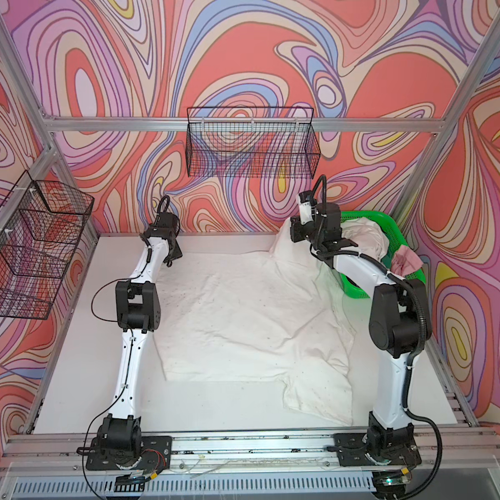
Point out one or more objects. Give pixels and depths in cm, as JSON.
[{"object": "aluminium base rail", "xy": [459, 468], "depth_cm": 76.7}, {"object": "aluminium frame", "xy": [389, 457], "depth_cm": 68.8}]
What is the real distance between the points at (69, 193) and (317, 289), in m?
0.833
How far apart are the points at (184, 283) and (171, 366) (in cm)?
30.4
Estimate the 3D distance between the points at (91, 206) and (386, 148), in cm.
96.0
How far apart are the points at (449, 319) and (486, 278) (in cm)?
19.3
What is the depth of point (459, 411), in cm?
83.7
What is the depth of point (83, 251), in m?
1.207
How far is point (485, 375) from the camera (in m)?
0.805
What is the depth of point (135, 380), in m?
0.689
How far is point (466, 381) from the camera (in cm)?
87.5
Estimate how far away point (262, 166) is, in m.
1.069
